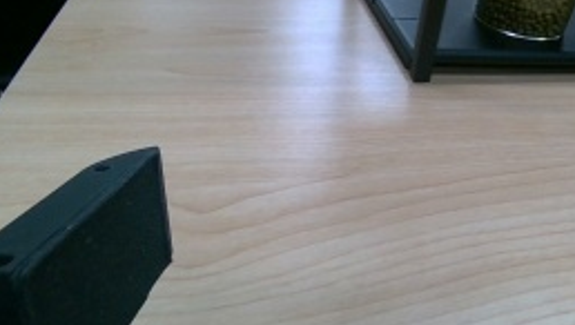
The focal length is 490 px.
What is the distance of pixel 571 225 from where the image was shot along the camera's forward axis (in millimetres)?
175

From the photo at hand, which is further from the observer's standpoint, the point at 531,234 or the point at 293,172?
the point at 293,172

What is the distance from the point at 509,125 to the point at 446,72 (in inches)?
2.30

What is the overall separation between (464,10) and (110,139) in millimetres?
245

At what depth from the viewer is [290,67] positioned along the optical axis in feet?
0.888

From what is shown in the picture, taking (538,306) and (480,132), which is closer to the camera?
(538,306)

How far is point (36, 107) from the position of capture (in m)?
0.235

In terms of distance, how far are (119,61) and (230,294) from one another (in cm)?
16.9

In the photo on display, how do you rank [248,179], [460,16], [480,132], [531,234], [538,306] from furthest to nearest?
[460,16] → [480,132] → [248,179] → [531,234] → [538,306]

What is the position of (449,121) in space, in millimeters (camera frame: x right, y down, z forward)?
(80, -20, 232)

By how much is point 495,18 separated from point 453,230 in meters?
0.186

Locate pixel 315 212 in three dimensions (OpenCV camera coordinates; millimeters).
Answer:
(11, 19, 182)

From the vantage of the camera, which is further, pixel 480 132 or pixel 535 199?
pixel 480 132

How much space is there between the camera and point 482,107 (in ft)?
0.794

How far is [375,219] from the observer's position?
179 mm

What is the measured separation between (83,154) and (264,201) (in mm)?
78

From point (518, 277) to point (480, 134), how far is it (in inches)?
3.35

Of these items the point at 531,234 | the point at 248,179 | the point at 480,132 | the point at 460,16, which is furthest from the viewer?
the point at 460,16

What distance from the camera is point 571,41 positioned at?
290 mm

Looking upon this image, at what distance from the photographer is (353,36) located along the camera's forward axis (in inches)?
12.11

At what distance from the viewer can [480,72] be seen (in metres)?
0.273

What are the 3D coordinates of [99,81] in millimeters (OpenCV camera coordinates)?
(-93, -41, 256)

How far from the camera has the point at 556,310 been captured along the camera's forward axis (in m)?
0.147
